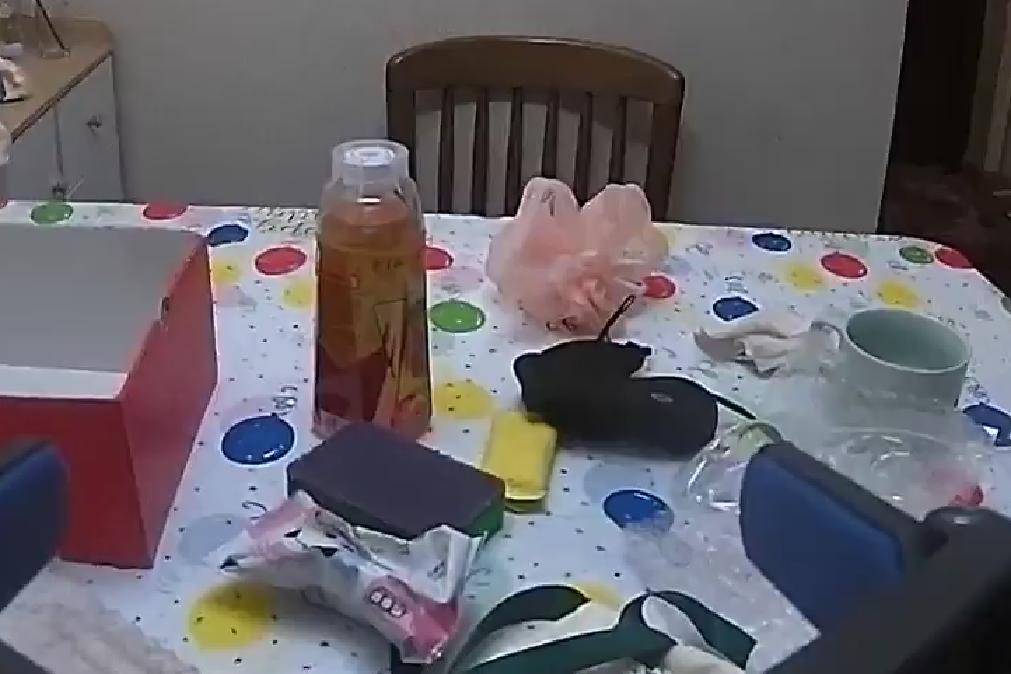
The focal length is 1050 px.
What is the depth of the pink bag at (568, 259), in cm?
77.6
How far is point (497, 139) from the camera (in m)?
1.602
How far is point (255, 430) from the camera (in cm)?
64.2
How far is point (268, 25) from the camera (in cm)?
155.9
